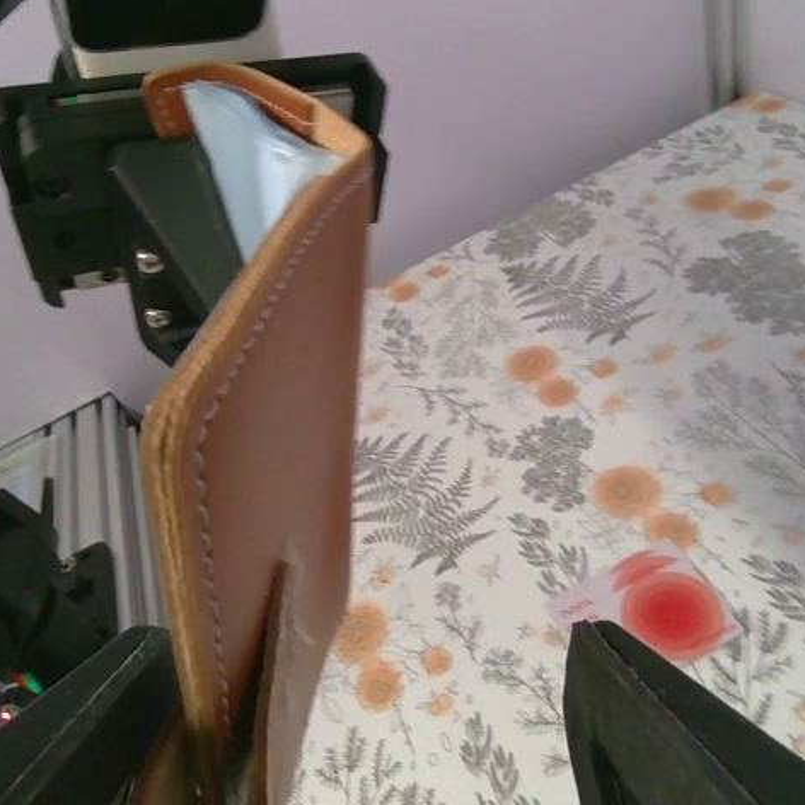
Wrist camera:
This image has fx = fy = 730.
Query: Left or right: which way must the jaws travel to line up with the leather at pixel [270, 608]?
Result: left
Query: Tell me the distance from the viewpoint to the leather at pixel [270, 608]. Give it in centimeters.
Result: 10 centimeters
